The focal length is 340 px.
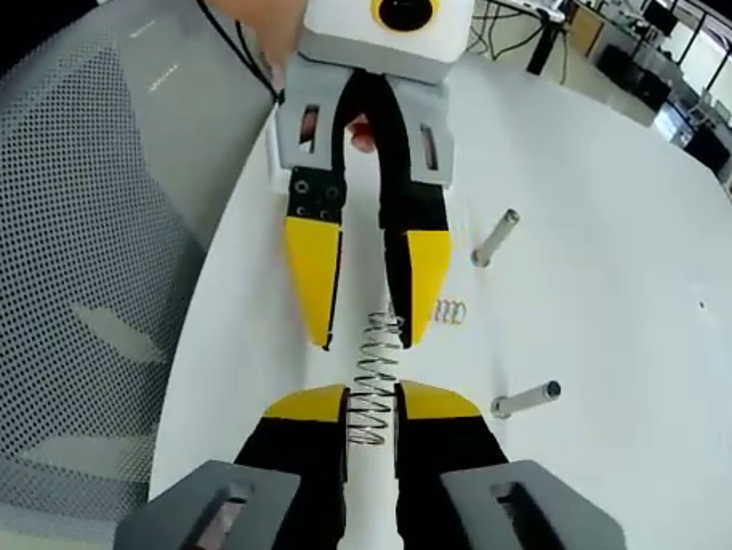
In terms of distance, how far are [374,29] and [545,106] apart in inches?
19.12

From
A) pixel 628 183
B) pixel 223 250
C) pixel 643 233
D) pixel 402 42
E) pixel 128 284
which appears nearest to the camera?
pixel 402 42

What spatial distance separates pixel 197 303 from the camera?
20.8 cm

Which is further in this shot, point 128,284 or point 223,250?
point 223,250

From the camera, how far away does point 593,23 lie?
9.675ft

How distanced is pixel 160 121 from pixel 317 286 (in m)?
0.200

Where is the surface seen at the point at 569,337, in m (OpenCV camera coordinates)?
(0.169, 0.056, 0.244)

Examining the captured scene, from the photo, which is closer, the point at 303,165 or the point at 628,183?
the point at 303,165

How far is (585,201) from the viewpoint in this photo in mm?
342

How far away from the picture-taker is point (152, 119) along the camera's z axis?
19.8 cm

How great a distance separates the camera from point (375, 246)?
0.256m

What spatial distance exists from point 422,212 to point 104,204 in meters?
0.195

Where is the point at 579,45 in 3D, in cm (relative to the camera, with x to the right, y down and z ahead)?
(313.4, -318.1, 333.0)

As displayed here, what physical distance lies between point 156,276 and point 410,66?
21.5cm

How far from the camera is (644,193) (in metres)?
0.399

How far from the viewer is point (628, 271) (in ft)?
0.977

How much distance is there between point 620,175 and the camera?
0.402 m
